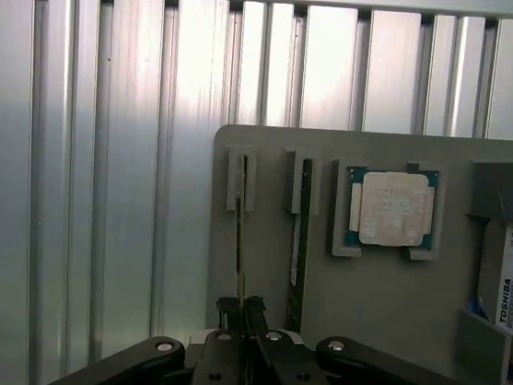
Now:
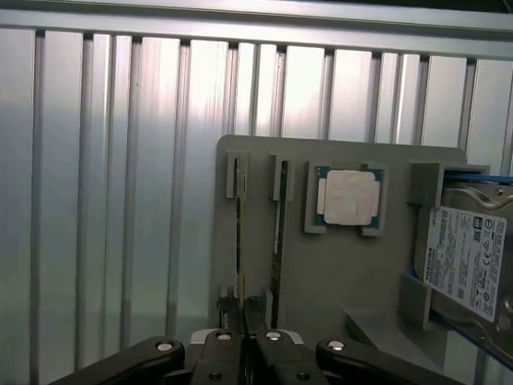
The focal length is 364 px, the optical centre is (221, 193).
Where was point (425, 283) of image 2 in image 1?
[499, 326]
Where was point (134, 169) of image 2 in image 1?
[104, 170]
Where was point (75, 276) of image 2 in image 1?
[29, 312]
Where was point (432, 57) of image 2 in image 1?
[502, 21]
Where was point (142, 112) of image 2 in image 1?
[114, 95]
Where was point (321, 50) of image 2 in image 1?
[354, 11]
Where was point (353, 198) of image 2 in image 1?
[398, 210]
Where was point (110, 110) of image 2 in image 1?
[73, 92]
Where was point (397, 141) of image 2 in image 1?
[453, 133]
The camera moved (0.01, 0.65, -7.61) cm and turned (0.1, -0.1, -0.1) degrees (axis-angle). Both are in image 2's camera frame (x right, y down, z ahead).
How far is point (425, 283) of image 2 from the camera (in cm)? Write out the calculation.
Match in image 1: (499, 326)
Lens distortion: small
Without the rotation = (499, 326) rotated by (-0.1, 0.1, 0.1) degrees = (500, 327)
Shift in x = 500 - 425 = 75 px
Pixels from centre = 500 - 221 = 279 px
Depth = (focal length × move right - pixels from centre × move ahead) / shift = (364 × 0.01 - 279 × (-7.61)) / 75 = (3.64 - (-2123.19)) / 75 = 2126.83 / 75 = 28.4 cm
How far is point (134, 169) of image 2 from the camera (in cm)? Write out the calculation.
Match in image 1: (104, 170)
Lens distortion: small
Without the rotation = (104, 170) rotated by (-0.1, 0.1, 0.1) degrees = (105, 170)
Shift in x = 105 - 134 = -29 px
Pixels from centre = 105 - 221 = -116 px
Depth = (focal length × move right - pixels from centre × move ahead) / shift = (364 × 0.01 - (-116) × (-7.61)) / (-29) = (3.64 - 882.76) / (-29) = -879.12 / (-29) = 30.3 cm
